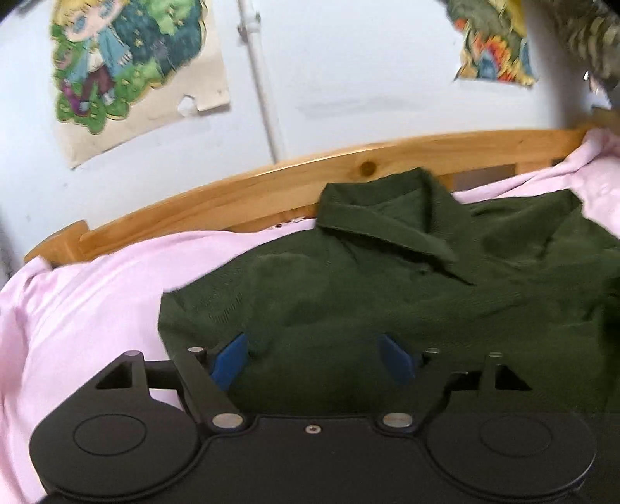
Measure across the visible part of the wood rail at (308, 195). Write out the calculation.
True size ~ 6.7 cm
Edge pixels: (301, 160), (312, 215)
Size in the image = sqrt((312 - 301)**2 + (215 - 160)**2) = 56 px
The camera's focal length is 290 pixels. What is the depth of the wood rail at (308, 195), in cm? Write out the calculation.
Depth = focal length * true size / size in the image = 290 * 6.7 / 56 = 34.7 cm
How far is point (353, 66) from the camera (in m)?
0.34
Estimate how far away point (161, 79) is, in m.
0.29
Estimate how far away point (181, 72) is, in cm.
28.9
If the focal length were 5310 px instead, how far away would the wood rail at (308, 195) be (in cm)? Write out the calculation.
Depth = focal length * true size / size in the image = 5310 * 6.7 / 56 = 635.3 cm
